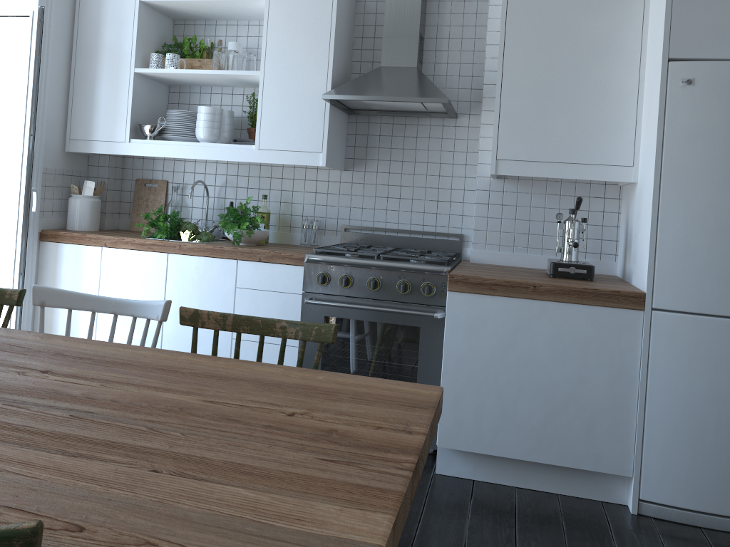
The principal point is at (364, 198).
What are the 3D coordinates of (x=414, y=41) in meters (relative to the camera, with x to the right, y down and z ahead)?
(0.27, -0.85, 3.38)

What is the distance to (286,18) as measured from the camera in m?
3.35

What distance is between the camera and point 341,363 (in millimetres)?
2960

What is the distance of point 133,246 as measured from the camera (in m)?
3.38

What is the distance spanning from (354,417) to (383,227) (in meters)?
2.32

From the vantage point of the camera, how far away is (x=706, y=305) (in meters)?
2.42

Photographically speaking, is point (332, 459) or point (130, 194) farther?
point (130, 194)

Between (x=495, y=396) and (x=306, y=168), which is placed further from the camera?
(x=306, y=168)

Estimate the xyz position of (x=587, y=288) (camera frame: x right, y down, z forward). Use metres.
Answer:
(0.90, 0.36, 2.54)

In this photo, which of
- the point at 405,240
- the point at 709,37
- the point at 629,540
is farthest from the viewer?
the point at 405,240

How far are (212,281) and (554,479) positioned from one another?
6.14ft

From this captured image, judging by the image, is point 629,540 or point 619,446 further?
point 619,446

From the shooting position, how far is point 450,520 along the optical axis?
2.33 m

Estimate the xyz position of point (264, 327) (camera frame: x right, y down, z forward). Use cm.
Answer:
(-28, 36, 176)

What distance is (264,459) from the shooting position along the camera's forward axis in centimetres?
106

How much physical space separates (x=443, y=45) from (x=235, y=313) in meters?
1.85

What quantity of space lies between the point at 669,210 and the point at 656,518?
121 cm

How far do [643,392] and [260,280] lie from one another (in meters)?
1.83

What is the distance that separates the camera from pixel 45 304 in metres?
1.88

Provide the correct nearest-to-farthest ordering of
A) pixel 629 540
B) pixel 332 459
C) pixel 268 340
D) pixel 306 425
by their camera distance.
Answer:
pixel 332 459 < pixel 306 425 < pixel 629 540 < pixel 268 340

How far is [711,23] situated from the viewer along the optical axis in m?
2.46

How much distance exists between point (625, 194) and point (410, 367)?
4.44ft

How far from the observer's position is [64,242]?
3474 millimetres
